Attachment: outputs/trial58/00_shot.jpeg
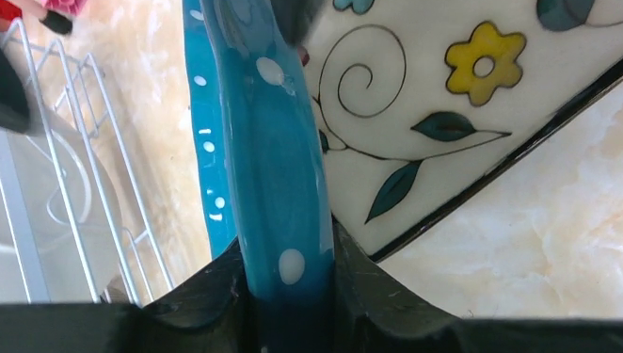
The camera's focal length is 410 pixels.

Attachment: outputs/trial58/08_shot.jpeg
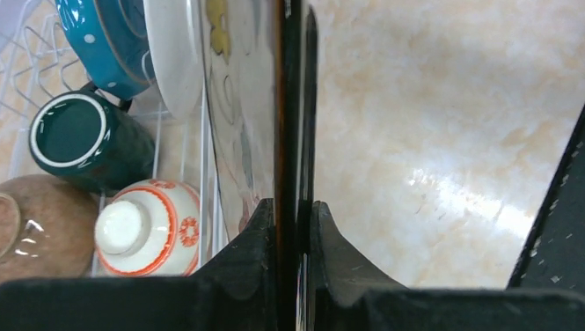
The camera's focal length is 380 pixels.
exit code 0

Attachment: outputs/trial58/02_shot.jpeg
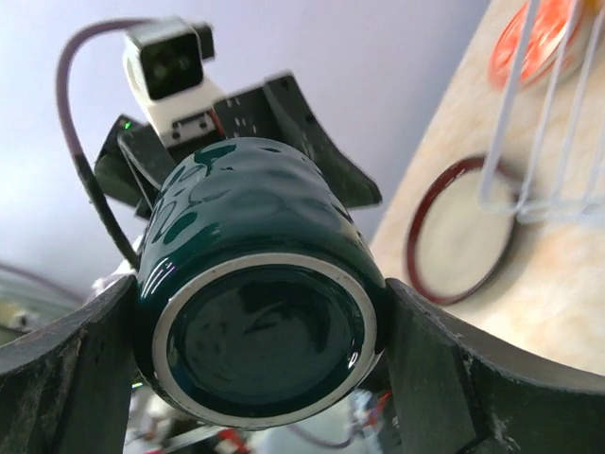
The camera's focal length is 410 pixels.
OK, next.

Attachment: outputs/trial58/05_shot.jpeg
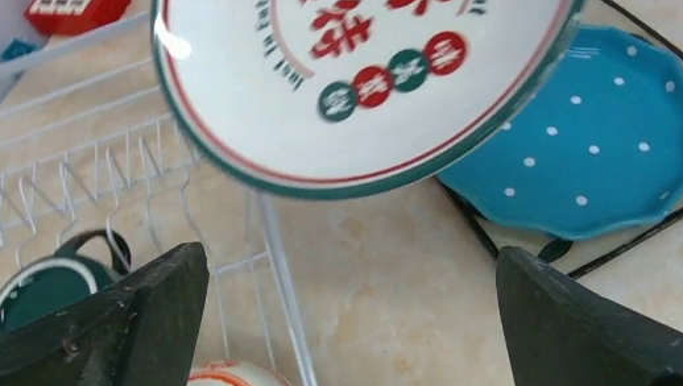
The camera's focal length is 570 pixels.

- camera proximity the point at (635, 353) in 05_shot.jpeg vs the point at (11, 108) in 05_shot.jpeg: The point at (635, 353) in 05_shot.jpeg
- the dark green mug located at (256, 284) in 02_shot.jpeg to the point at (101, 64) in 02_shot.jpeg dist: 70.1 cm
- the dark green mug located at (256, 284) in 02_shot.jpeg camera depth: 11.4 cm
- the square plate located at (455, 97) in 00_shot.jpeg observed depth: 18.1 cm
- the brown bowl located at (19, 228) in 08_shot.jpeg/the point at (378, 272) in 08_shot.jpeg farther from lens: The brown bowl located at (19, 228) in 08_shot.jpeg
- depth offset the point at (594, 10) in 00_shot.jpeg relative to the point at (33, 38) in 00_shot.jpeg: -30.7 cm
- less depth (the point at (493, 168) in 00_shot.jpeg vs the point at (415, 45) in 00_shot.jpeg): The point at (493, 168) in 00_shot.jpeg
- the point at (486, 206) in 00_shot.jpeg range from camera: 18.8 cm
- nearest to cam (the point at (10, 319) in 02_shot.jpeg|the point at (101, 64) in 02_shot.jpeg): The point at (101, 64) in 02_shot.jpeg
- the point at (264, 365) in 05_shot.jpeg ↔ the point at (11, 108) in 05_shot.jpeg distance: 41.9 cm
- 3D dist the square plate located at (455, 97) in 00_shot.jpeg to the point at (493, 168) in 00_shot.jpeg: 3.6 cm
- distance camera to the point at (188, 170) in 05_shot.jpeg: 50.5 cm
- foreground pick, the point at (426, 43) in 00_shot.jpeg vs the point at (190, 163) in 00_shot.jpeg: The point at (426, 43) in 00_shot.jpeg
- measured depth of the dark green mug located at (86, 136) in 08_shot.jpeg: 33.4 cm
